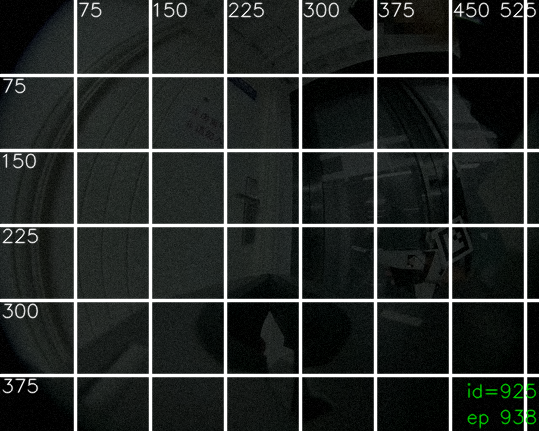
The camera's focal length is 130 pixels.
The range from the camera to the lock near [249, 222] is 59.4 centimetres.
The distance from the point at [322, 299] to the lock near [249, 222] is 54.5 centimetres.
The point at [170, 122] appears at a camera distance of 34.2 centimetres.
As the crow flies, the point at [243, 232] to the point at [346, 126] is 109.3 centimetres.
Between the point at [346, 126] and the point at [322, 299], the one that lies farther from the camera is the point at [346, 126].
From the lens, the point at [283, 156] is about 82.6 centimetres away.
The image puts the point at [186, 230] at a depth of 39.0 centimetres.
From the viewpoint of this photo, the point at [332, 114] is 89.8 centimetres away.
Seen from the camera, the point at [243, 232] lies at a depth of 56.9 centimetres.
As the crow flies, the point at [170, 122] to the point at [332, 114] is 121.8 centimetres.
